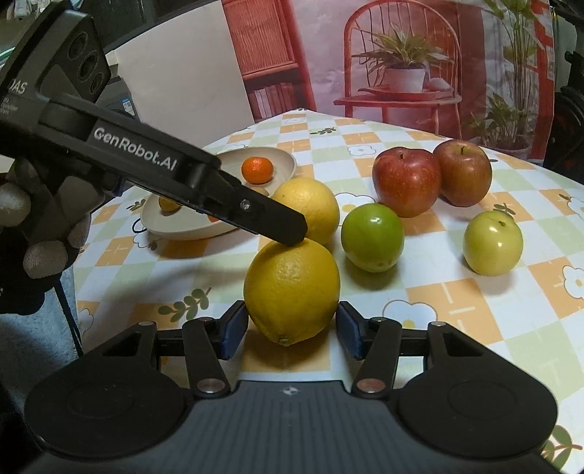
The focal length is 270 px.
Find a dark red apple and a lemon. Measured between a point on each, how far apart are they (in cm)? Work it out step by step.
Dark red apple: at (406, 175), depth: about 19.6 cm
Lemon: at (291, 285), depth: about 12.0 cm
Offset across the image: about 11.6 cm
Depth offset = 19.6 - 12.0 = 7.6 cm
Straight-line distance = sqrt(offset across the image^2 + depth offset^2) = sqrt(11.6^2 + 7.6^2) = 13.9 cm
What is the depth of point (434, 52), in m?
0.628
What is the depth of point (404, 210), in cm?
21.3
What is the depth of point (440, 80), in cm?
68.7
